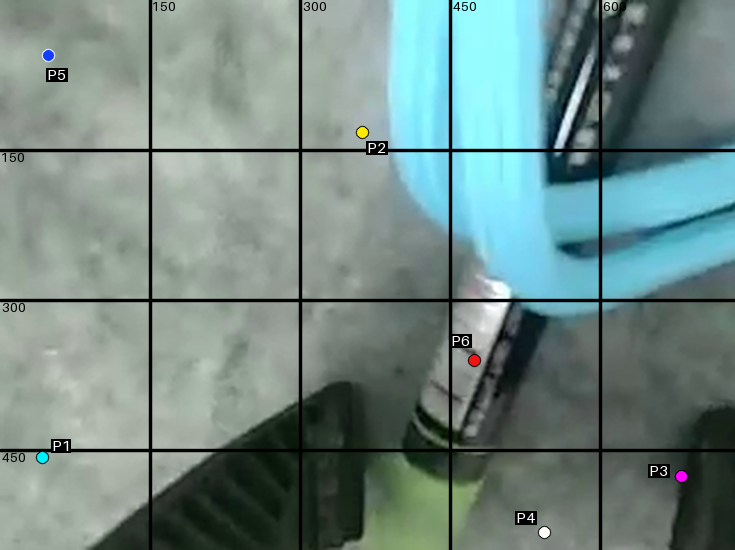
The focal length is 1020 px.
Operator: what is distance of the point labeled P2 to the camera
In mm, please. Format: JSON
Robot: {"value_mm": 112}
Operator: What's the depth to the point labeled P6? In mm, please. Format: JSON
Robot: {"value_mm": 116}
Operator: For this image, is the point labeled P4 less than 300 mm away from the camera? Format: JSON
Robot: {"value": true}
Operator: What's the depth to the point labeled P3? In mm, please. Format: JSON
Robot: {"value_mm": 122}
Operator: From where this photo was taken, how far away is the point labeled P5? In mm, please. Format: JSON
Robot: {"value_mm": 113}
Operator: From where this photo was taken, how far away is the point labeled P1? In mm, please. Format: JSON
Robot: {"value_mm": 131}
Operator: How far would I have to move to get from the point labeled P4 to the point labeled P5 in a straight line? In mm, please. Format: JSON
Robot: {"value_mm": 80}
